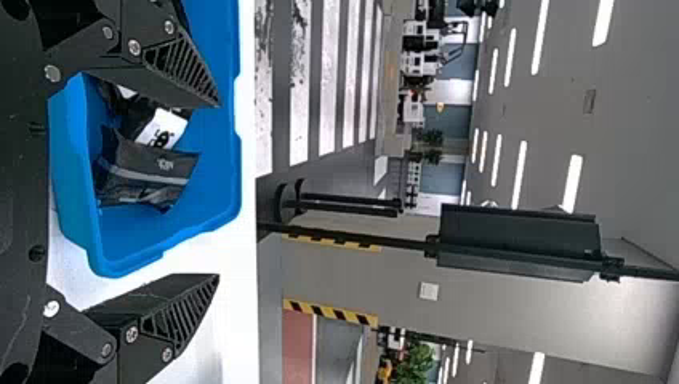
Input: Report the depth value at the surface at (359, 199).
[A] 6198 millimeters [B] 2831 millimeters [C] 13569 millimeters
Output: [B] 2831 millimeters
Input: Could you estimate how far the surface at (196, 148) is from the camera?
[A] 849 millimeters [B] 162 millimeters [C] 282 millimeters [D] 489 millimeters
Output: [D] 489 millimeters
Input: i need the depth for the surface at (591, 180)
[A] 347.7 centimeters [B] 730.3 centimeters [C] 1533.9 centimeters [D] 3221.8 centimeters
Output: [A] 347.7 centimeters
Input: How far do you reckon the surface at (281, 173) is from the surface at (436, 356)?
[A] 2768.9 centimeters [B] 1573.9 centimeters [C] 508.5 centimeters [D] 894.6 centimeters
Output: [D] 894.6 centimeters
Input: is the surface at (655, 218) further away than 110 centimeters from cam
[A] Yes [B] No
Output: [A] Yes
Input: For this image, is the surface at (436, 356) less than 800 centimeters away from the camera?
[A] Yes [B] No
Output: [B] No
